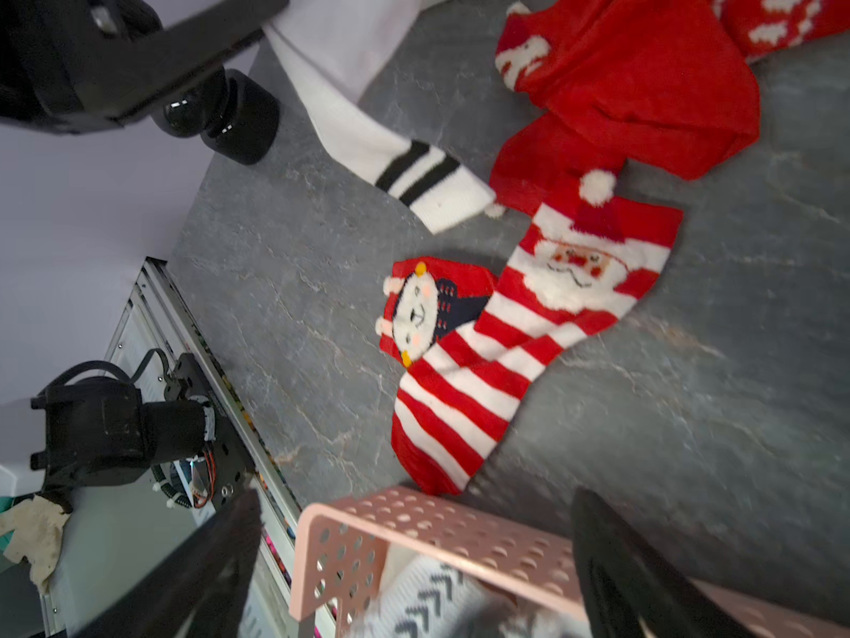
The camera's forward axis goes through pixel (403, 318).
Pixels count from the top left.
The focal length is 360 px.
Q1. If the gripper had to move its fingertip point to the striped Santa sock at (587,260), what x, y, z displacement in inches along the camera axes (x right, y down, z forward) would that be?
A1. (4.3, -3.1, 4.9)

